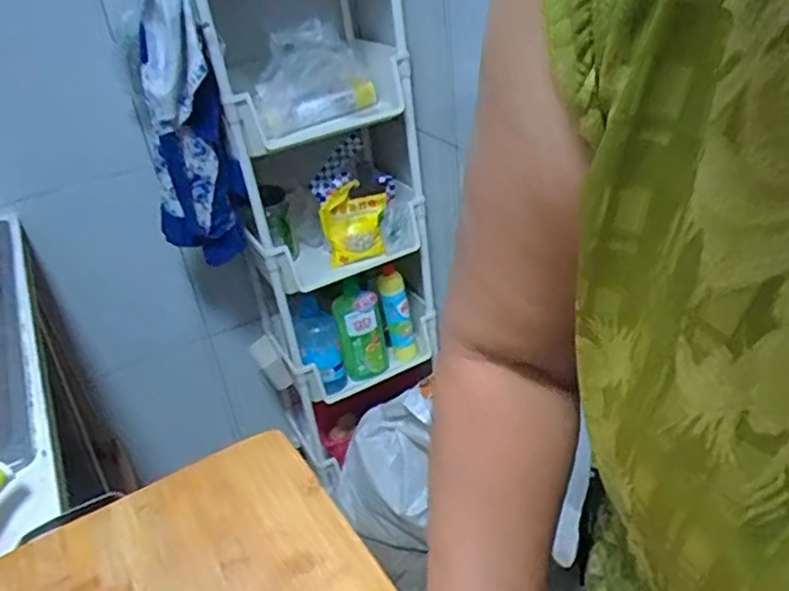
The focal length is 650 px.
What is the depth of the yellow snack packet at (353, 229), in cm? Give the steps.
Endpoints: (353, 180), (353, 263)
Real span ≈ 16.5 cm
Span in pixels = 263 − 180 = 83 px
Distance from the camera = focal length × real span ÷ span in pixels = 650 × 16.5 ÷ 83 = 129.2 cm
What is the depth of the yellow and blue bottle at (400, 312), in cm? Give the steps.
Endpoints: (385, 265), (408, 362)
Real span ≈ 21.6 cm
Span in pixels = √((408 − 385)² + (362 − 265)²) = 100 px
Distance from the camera = focal length × real span ÷ span in pixels = 650 × 21.6 ÷ 100 = 140.4 cm
